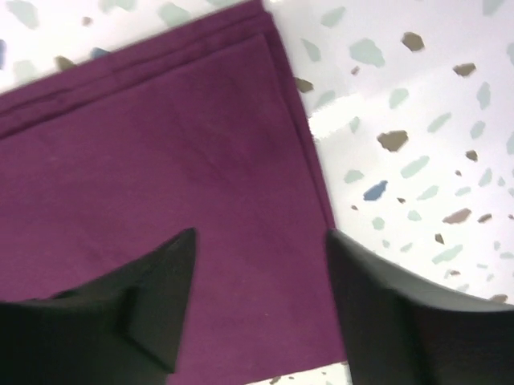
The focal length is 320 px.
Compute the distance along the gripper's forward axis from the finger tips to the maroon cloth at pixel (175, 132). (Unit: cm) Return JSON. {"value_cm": 7.3}
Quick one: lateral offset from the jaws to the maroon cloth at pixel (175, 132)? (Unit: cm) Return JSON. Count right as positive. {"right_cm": -5.3}
